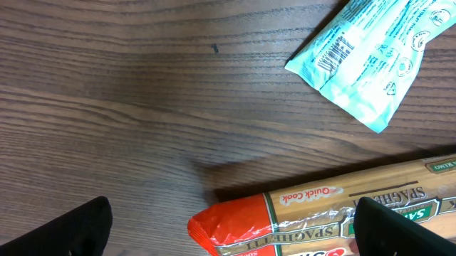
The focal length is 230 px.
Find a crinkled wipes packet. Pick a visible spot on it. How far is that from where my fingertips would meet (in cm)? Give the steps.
Where the fingertips would meet: at (226, 210), depth ≈ 9.5 cm
Crinkled wipes packet: at (358, 62), depth ≈ 15.8 cm
Ahead = object depth − fingertip depth = 15.8 − 9.5 = 6.3 cm
Right of the fingertips ≈ 9.0 cm
Down from the fingertips ≈ -7.9 cm
Total distance = √(ahead² + right² + down²) = √(6.3² + 9.0² + (-7.9)²) = 13.5 cm
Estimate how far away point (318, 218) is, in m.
0.18
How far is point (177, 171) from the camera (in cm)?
21.7
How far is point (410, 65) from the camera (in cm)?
15.8
